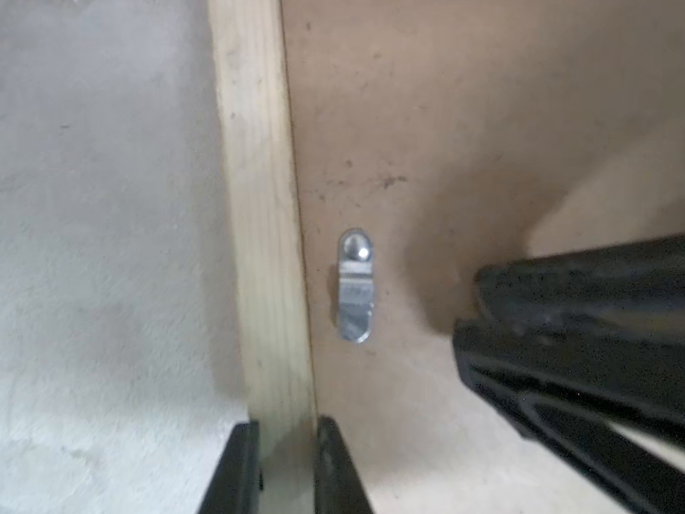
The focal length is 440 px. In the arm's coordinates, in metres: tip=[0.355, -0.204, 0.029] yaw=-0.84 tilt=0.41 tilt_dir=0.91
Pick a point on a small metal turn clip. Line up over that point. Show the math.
Small metal turn clip: pixel (354, 289)
Going straight down, the gripper lands at: (283, 449)
Gap right in the picture ≈ 0.017 m
Gap up in the picture ≈ 0.029 m
Picture right, in the arm's axes = (cos(yaw), sin(yaw)) = (cos(-0.84), sin(-0.84)) = (0.667, -0.745)
Picture up, in the arm's axes = (-sin(yaw), cos(yaw)) = (0.745, 0.667)
Move = gap right * picture right + gap up * picture up = 0.017 * (0.667, -0.745) + 0.029 * (0.745, 0.667) = (0.033, 0.007) m
Goal = tip + move = (0.355, -0.204) + (0.033, 0.007) = (0.388, -0.197) m
Distance to move = sqrt(0.033^2 + 0.007^2) = 0.034 m
Lined up to begin with (within 0.02 m)? 0.034 >= 0.02, so no
